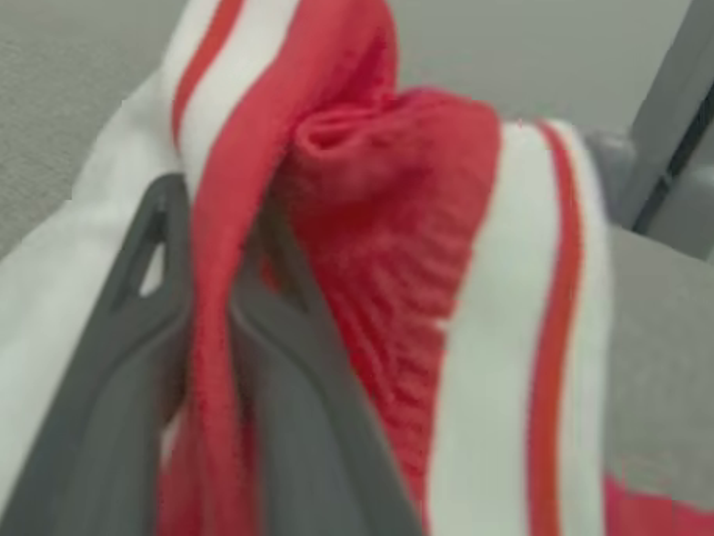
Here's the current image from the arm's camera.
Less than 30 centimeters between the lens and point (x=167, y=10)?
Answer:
No
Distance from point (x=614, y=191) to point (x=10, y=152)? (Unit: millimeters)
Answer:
Approximately 446 millimeters
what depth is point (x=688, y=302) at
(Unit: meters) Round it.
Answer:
Approximately 0.30 meters
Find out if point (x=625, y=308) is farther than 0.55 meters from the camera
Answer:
No
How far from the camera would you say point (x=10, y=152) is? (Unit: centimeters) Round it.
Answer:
Approximately 27 centimeters
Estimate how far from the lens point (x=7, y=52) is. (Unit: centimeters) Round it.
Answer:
Approximately 33 centimeters
